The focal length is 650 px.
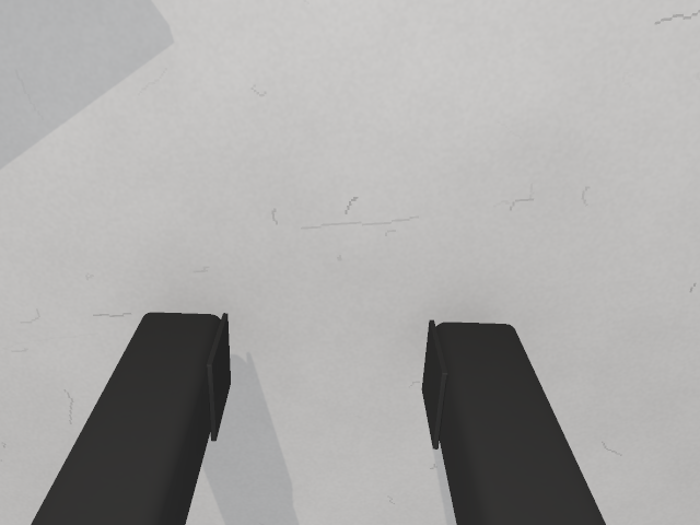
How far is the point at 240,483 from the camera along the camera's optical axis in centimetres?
12.6

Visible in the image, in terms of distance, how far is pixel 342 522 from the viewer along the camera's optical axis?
13.2 centimetres

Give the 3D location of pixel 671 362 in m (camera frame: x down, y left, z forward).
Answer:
(0.017, -0.054, 0.113)

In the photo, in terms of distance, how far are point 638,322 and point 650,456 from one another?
0.031 m

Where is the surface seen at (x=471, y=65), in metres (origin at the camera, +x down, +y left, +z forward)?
(-0.026, -0.016, 0.088)

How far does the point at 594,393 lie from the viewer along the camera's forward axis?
116 millimetres

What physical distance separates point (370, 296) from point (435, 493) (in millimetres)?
47

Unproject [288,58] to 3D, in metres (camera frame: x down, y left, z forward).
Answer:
(-0.027, 0.008, 0.087)

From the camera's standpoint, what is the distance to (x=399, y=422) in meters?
0.119

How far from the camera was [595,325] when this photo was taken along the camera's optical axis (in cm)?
10.9

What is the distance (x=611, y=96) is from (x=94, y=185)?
2.93 inches

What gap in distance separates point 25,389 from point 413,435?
71mm

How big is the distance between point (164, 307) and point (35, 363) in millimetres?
27

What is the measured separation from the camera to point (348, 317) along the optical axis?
107 millimetres

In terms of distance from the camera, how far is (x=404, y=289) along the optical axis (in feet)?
0.344

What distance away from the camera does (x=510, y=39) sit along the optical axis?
0.086 m

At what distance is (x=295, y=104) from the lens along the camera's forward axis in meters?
0.090
